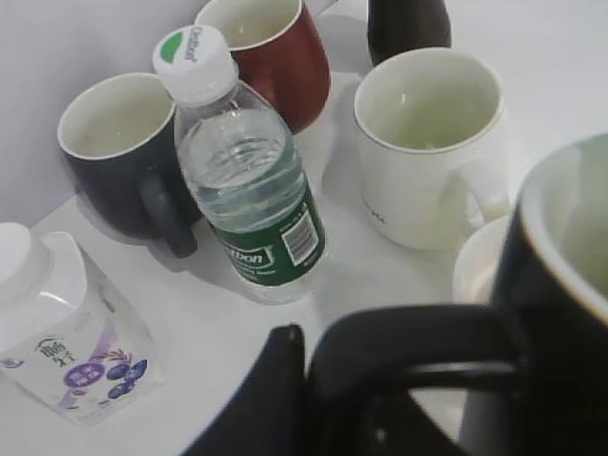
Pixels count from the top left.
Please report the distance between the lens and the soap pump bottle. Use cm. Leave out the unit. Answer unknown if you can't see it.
unknown
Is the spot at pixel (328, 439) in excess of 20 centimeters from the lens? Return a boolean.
false
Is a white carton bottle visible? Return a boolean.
true
